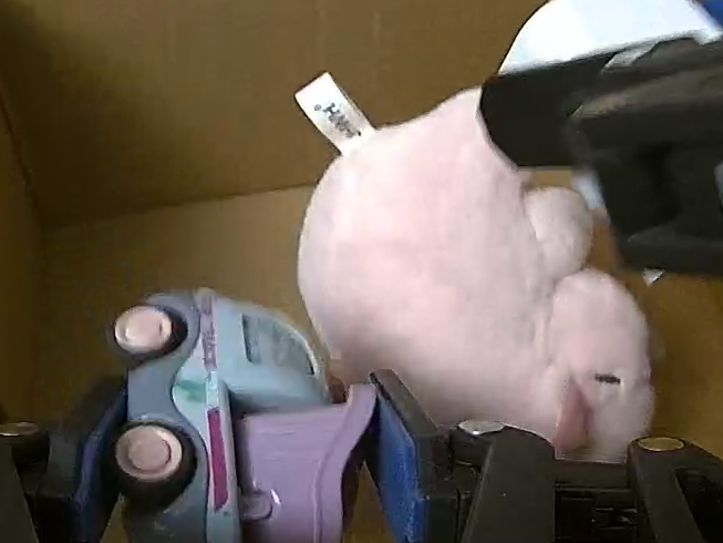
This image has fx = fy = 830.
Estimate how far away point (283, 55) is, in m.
0.26
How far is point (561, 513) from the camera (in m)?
0.09
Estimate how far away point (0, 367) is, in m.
0.22
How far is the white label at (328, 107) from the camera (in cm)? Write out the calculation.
Actual size ~ 1.9 cm
Endpoints: (309, 83), (357, 142)
Size in the image = sqrt((357 - 309)**2 + (142 - 83)**2) = 76 px
Distance from the camera = focal length * actual size / size in the image = 830 * 1.9 / 76 = 20.8 cm
